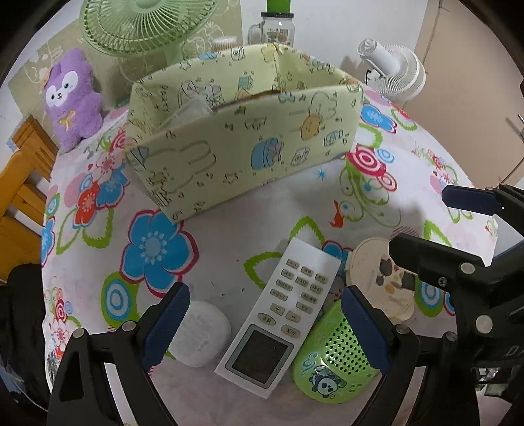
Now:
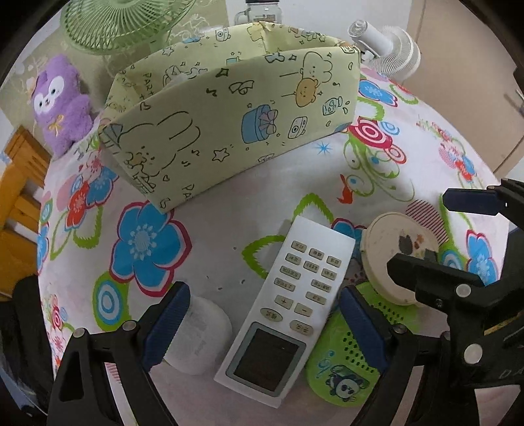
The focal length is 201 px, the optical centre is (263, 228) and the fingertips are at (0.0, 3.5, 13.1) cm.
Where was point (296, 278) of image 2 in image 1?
[289, 290]
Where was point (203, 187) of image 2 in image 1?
[212, 204]
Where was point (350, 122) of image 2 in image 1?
[349, 150]
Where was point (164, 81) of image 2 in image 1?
[179, 94]
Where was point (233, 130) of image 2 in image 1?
[243, 159]
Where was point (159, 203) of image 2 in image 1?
[171, 215]
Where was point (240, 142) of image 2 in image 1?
[249, 168]
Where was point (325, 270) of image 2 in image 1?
[313, 285]
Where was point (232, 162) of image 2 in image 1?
[239, 184]
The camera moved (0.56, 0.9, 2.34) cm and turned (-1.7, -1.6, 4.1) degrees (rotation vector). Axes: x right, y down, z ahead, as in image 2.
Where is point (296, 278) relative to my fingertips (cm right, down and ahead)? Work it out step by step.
Match in image 1: (289, 290)
Lens distortion: small
Without the rotation = (289, 290) rotated by (1.7, 1.6, -4.1) degrees = (299, 282)
Shift in y = 282 - 278 = 4 px, too small to triangulate
Estimated depth ≈ 11.6 cm
Right of the camera = (x - centre x) · depth / focal length = (296 - 263) · 11.6 / 201 = 1.9 cm
Down from the camera = (y - centre y) · depth / focal length = (278 - 228) · 11.6 / 201 = 2.9 cm
From the fingertips = (right, down, depth) - fingertips = (1.9, 2.9, 11.6) - (0.0, 3.5, 13.1) = (1.9, -0.6, -1.5) cm
If I closed now, would that point be between the fingertips? yes
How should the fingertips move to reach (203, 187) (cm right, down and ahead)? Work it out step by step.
Match in image 1: (212, 204)
Lens distortion: small
Without the rotation = (212, 204) rotated by (1.7, 1.6, -4.1) degrees = (216, 202)
Shift in y = 202 - 187 = 15 px
Pixels from centre = 202 - 228 = -26 px
Depth = (focal length · move down - pixels from centre · move ahead) / shift = (201 · 0.9 - (-26) · 2.34) / 15 = (180.9 - (-60.84)) / 15 = 241.74 / 15 = 16.1 cm
Right of the camera ≈ -5.1 cm
Down from the camera ≈ -3.4 cm
From the fingertips = (right, down, depth) - fingertips = (-5.1, -3.4, 16.1) - (0.0, 3.5, 13.1) = (-5.1, -6.9, 3.0) cm
If I closed now, would that point be between the fingertips? no
